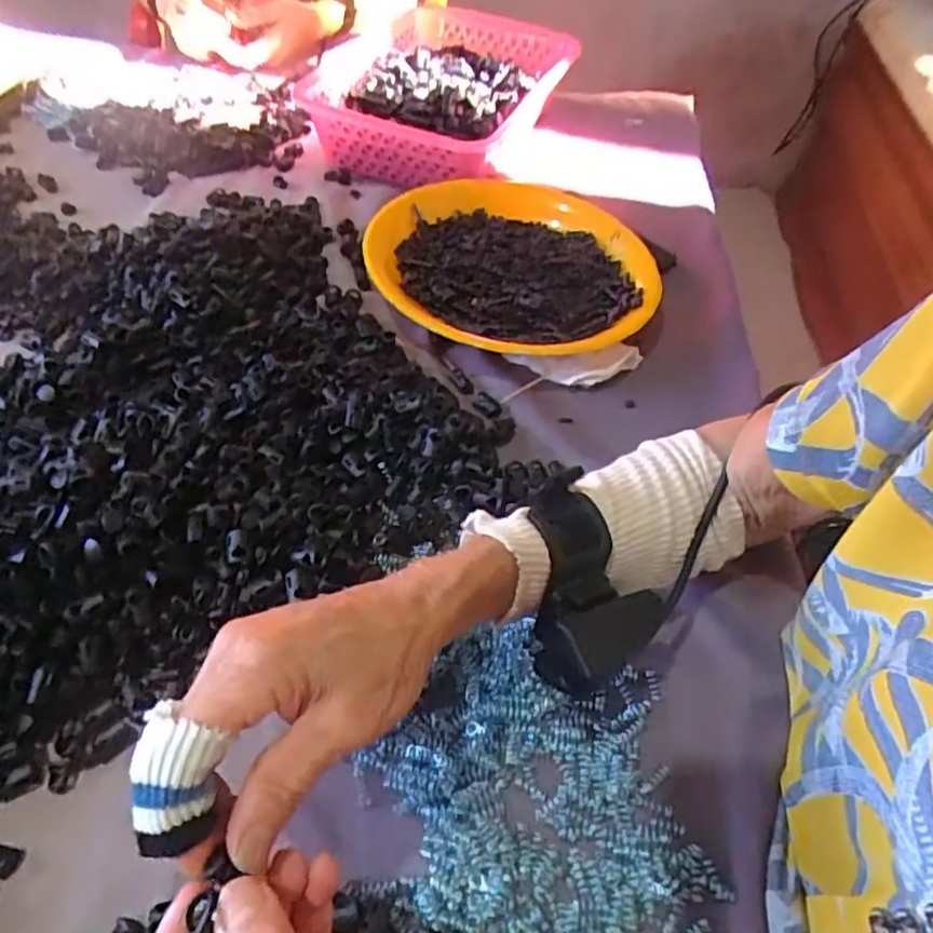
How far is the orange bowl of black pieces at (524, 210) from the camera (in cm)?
58.1
